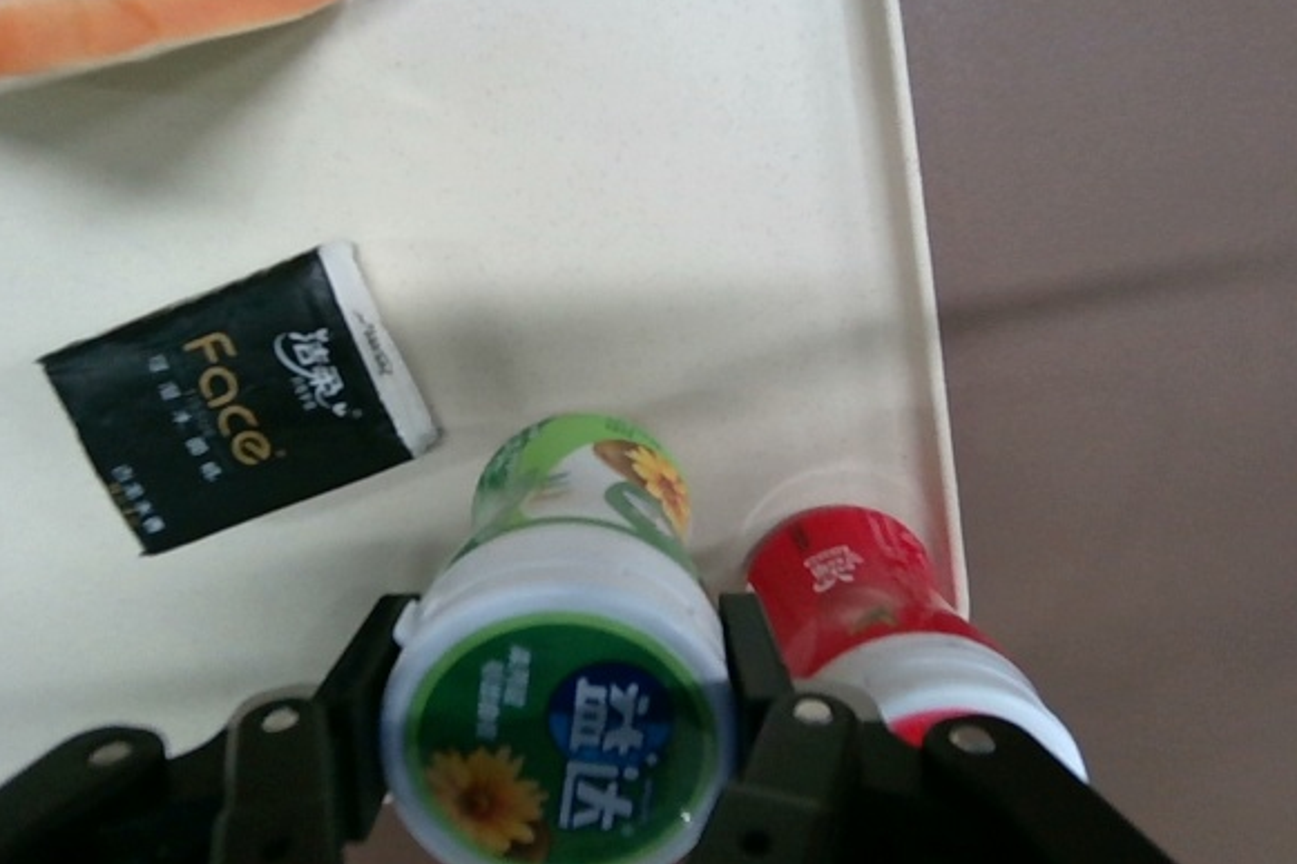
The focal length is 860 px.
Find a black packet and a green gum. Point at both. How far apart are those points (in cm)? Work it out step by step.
Black packet: at (237, 398), depth ≈ 19.5 cm
Green gum: at (559, 688), depth ≈ 12.3 cm
Difference across the image ≈ 8.7 cm
Depth difference = 19.5 - 12.3 = 7.2 cm
Total distance = √(difference across the image² + depth difference²) = √(8.7² + 7.2²) = 11.3 cm
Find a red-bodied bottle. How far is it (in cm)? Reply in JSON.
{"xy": [853, 588], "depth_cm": 19.2}
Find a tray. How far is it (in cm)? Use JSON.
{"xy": [644, 130], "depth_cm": 21.0}
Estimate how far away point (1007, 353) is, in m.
0.223
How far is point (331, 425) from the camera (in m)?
0.197
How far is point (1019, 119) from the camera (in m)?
0.211
